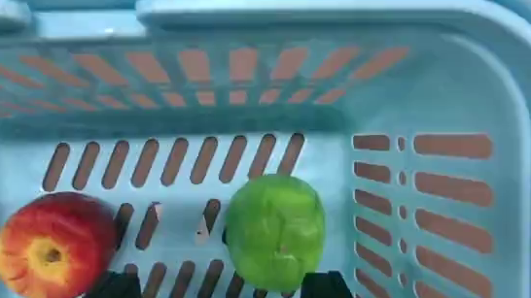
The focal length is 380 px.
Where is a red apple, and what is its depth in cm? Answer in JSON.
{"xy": [52, 246], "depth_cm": 22.0}
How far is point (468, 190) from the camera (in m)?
0.16
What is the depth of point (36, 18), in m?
0.11
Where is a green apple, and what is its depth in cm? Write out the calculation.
Location: (273, 229)
Opposite edges: (262, 290), (286, 175)
Span in pixels = √((286 − 262)² + (290 − 175)²) = 117 px
True span ≈ 7.2 cm
Distance = focal length × true span ÷ span in pixels = 380 × 7.2 ÷ 117 = 23.4 cm
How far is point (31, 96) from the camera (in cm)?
19.8
